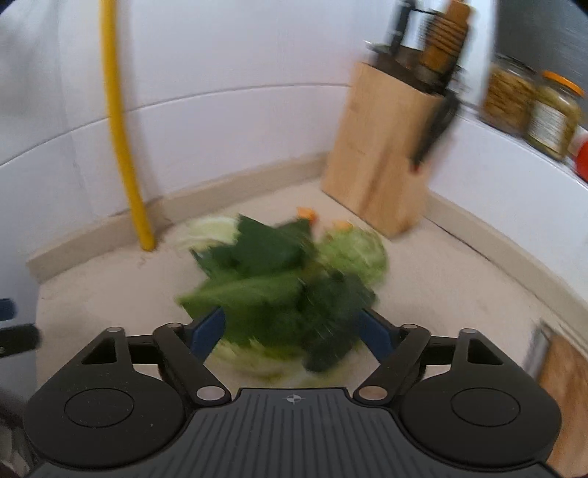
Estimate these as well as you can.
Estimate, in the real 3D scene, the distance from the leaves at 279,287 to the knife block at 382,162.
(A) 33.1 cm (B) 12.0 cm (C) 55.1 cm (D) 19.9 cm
D
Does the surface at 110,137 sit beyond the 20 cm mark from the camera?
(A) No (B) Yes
B
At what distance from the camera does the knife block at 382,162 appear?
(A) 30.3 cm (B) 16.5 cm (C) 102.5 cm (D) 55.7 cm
A
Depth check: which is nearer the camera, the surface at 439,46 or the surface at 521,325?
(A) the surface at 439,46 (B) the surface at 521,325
A
